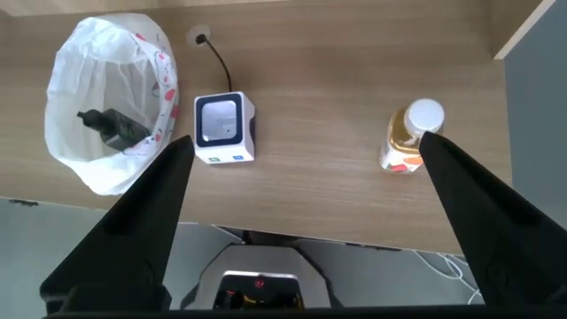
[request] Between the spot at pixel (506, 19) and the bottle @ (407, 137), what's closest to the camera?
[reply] the bottle @ (407, 137)
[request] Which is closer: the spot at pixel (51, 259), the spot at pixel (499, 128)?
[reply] the spot at pixel (499, 128)
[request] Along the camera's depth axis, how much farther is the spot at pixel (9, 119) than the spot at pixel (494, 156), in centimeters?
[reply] about 21.9 centimeters
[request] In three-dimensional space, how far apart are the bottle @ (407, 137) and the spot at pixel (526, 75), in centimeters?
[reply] about 109.4 centimeters
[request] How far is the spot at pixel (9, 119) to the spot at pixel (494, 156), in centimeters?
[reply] about 101.4 centimeters
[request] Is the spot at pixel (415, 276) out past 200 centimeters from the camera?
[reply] no
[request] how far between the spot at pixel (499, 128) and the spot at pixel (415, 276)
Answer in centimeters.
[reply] about 80.6 centimeters
